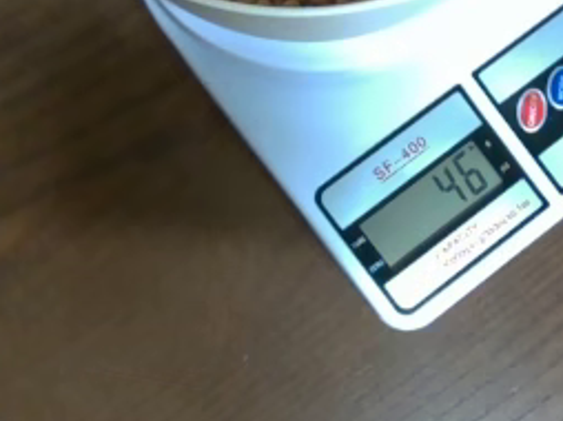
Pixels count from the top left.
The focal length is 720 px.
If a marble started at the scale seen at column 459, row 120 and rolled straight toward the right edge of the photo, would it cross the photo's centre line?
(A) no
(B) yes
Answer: A
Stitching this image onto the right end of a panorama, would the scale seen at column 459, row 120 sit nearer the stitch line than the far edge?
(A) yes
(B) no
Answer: B
